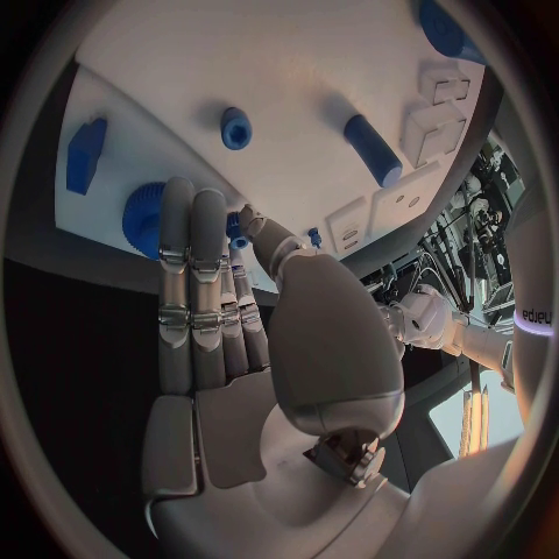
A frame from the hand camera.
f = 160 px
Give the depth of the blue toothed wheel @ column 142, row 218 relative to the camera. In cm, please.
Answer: Around 8.0 cm
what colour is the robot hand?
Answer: The hand is grey.
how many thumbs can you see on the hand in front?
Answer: Just one
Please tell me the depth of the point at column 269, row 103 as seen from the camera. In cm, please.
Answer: Around 5.6 cm
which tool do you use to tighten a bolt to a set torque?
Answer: A torque wrench
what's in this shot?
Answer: A grey robotic hand is reaching toward a white board with blue parts on it, with robot hardware in the background.
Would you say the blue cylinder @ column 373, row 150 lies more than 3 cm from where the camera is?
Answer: Yes
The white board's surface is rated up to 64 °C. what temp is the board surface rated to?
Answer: 64 °C
